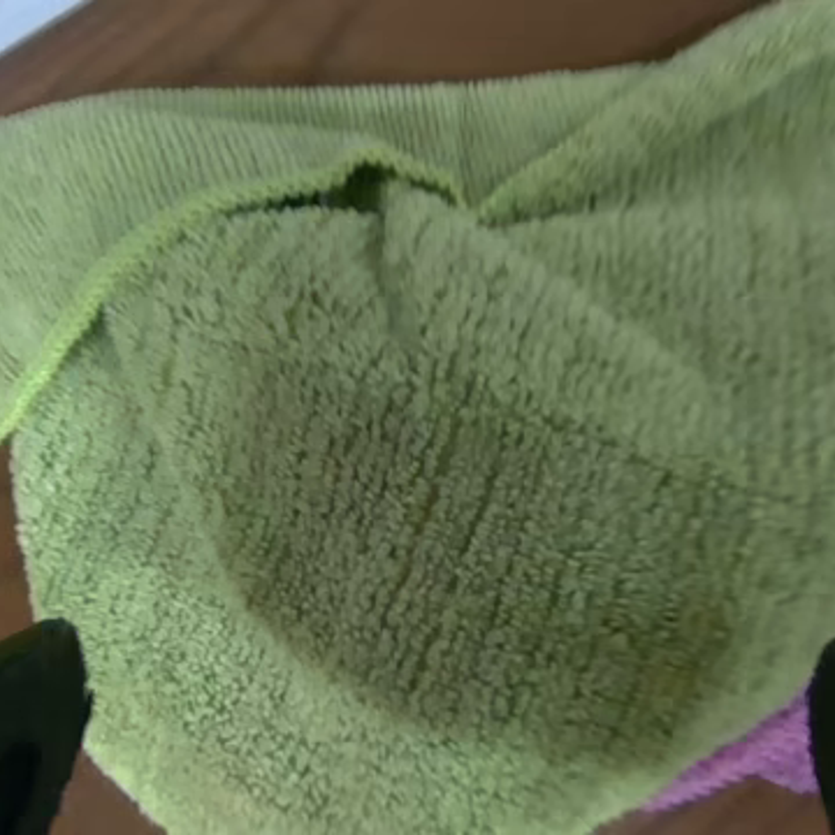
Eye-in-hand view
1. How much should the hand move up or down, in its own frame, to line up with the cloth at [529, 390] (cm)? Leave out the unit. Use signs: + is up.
2.7
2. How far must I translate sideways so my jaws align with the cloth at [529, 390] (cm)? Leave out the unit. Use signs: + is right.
1.3
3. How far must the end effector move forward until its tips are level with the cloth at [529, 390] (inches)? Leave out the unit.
1.3
